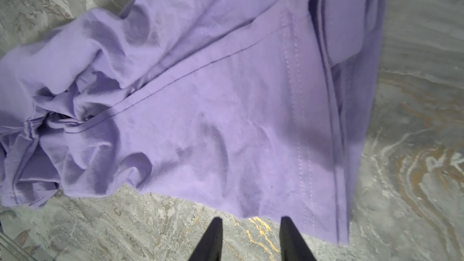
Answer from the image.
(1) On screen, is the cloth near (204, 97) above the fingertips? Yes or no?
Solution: yes
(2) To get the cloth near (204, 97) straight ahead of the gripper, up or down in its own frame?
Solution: up
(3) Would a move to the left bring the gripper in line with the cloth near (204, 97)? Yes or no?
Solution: yes
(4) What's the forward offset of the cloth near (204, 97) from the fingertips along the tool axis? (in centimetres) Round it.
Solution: 8 cm
